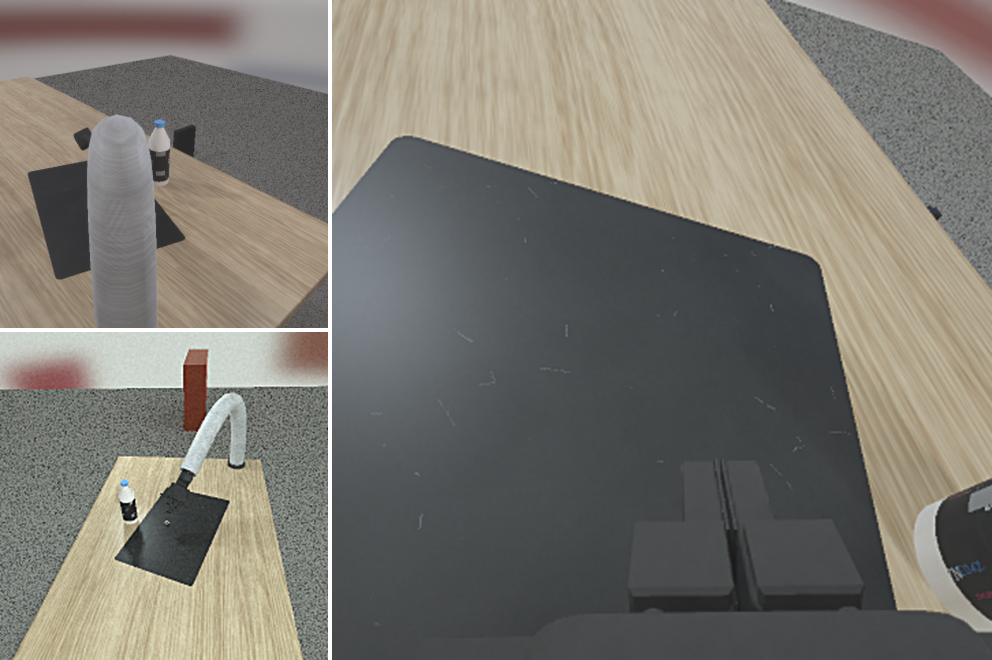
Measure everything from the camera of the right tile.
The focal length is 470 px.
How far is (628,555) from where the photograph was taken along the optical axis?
195 millimetres

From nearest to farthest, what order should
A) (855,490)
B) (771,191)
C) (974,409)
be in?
(855,490)
(974,409)
(771,191)

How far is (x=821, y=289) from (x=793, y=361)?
0.263 feet

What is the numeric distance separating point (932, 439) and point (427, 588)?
278 millimetres

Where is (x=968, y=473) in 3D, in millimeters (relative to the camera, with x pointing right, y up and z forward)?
(183, -86, 280)

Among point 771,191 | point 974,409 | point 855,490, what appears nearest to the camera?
point 855,490

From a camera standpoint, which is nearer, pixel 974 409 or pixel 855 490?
pixel 855 490

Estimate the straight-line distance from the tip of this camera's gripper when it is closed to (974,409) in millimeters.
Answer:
262

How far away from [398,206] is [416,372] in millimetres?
111

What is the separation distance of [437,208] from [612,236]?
10.5 centimetres

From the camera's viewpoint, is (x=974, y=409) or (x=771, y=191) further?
(x=771, y=191)

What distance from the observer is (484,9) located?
0.443 m

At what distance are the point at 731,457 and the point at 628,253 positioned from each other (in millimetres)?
143

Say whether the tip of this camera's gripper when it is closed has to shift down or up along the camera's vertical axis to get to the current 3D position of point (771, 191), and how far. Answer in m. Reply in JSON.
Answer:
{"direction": "up", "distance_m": 0.167}

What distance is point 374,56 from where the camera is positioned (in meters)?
0.347

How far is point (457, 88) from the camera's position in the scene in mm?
355

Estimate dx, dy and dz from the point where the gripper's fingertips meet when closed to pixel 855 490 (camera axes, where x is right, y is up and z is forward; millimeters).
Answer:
(85, -37, 109)

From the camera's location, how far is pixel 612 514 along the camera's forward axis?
7.98 inches

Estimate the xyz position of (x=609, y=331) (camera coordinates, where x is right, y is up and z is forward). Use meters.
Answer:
(-0.029, 0.000, 0.261)

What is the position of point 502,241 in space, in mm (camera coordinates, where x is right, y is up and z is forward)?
(-93, 52, 277)

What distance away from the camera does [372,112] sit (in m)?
0.309

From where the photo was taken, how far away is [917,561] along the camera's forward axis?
234 millimetres

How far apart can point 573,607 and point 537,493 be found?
45 millimetres

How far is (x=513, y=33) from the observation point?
43.2 cm

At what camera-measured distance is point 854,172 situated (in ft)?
1.568
